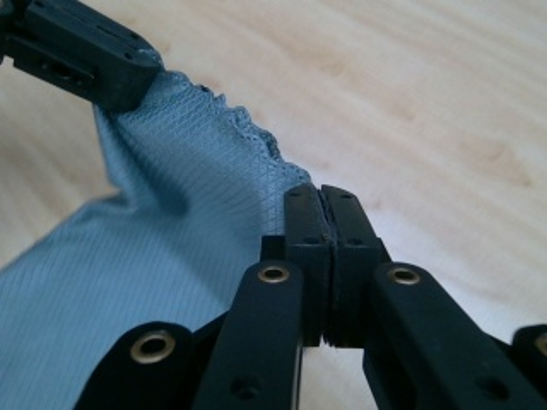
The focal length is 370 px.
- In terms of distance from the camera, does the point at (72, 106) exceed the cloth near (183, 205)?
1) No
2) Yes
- 2) Yes
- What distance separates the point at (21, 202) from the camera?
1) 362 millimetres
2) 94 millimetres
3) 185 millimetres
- 3) 185 millimetres
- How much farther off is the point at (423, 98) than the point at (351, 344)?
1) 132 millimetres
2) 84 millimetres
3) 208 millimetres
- 1) 132 millimetres
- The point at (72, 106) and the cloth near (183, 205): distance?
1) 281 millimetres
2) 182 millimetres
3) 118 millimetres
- 3) 118 millimetres
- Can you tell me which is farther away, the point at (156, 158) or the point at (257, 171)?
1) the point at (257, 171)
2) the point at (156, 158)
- 2) the point at (156, 158)
